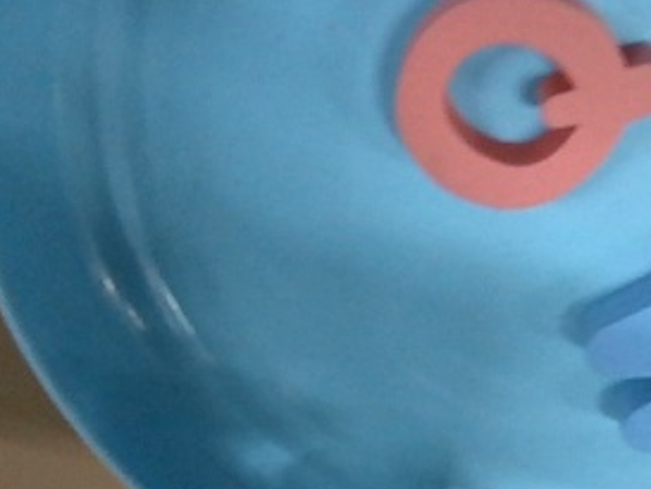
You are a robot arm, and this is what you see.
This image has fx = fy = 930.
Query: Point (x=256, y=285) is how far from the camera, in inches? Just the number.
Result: 6.0
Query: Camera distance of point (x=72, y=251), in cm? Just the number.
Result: 14.3
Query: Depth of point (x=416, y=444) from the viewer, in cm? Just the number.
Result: 16.6
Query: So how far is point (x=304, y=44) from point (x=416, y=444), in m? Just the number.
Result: 0.075
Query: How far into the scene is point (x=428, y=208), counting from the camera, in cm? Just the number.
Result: 14.3
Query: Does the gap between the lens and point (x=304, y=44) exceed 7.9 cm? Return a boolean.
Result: True
